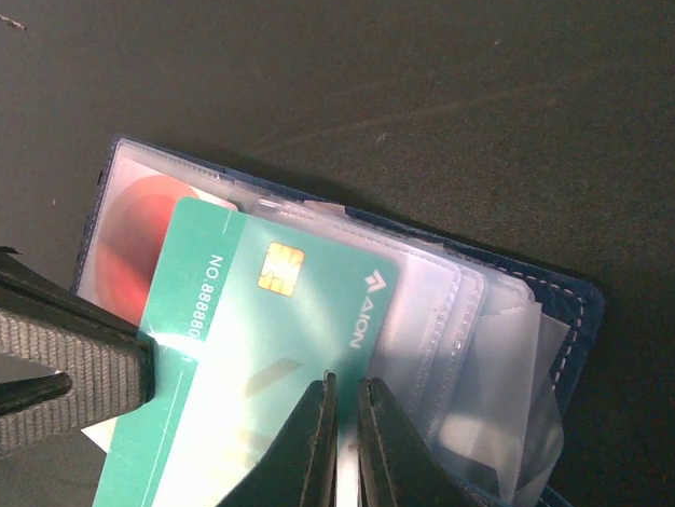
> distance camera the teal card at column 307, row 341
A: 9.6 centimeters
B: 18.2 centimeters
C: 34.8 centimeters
A
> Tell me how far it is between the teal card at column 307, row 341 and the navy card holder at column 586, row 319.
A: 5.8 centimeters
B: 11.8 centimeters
A
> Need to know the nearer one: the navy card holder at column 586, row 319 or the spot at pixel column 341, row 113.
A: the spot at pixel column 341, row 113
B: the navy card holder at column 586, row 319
B
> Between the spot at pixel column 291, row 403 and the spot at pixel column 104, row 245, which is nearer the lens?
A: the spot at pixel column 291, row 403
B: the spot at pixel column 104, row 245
A
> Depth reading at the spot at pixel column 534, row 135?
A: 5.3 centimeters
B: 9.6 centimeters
B
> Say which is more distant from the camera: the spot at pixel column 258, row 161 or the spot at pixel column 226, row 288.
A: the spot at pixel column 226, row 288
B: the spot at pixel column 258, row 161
B
